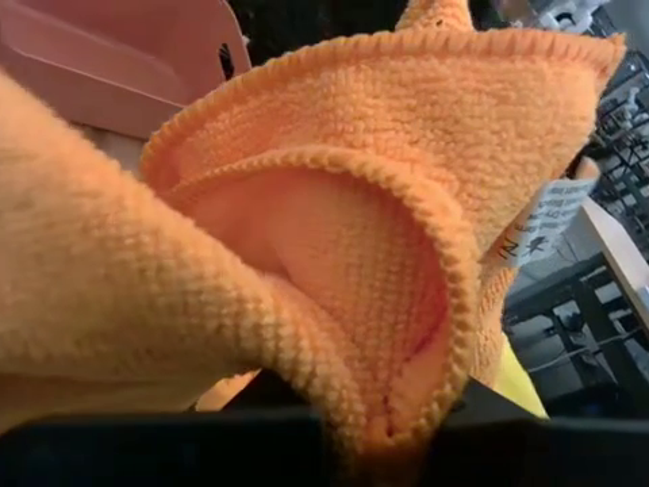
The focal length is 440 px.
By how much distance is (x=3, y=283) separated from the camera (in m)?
0.06

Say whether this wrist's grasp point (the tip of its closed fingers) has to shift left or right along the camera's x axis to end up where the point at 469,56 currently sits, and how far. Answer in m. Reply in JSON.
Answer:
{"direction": "right", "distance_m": 0.019}

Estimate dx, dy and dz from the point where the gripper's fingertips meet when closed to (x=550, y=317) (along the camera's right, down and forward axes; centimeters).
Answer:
(135.0, 42.4, 255.4)

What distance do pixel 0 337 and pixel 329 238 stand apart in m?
0.05

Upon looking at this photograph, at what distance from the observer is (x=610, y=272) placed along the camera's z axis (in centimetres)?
232.6

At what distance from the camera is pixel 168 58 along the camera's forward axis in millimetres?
541

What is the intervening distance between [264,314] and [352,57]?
50 mm

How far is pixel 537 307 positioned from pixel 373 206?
9.384 ft

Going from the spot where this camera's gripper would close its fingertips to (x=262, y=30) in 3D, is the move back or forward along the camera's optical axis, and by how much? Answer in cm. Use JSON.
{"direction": "forward", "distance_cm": 47.4}

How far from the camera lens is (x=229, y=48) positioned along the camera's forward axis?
0.50 meters

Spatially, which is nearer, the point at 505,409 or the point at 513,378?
the point at 505,409

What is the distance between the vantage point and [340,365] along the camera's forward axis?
0.07 m

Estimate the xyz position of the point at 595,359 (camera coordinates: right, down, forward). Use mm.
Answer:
(1489, 637, 2441)

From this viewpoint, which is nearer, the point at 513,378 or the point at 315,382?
the point at 315,382

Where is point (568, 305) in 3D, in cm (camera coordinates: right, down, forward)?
(142.7, 36.1, 260.1)

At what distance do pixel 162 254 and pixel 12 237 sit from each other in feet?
0.07

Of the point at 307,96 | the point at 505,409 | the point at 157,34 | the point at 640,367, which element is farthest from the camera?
the point at 640,367

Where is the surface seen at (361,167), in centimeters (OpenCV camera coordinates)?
(0.6, -1.3, 7.4)

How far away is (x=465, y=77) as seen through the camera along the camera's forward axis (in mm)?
80

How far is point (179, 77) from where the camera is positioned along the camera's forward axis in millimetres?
546

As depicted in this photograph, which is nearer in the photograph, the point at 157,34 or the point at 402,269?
the point at 402,269

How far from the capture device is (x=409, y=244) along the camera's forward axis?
0.07 meters

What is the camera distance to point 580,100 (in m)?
0.08

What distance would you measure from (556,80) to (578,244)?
331.2 cm

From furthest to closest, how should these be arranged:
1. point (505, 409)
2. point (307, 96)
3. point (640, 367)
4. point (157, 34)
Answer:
1. point (640, 367)
2. point (157, 34)
3. point (307, 96)
4. point (505, 409)

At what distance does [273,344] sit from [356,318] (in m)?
0.02

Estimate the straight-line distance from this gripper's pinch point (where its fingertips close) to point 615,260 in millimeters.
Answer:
2454
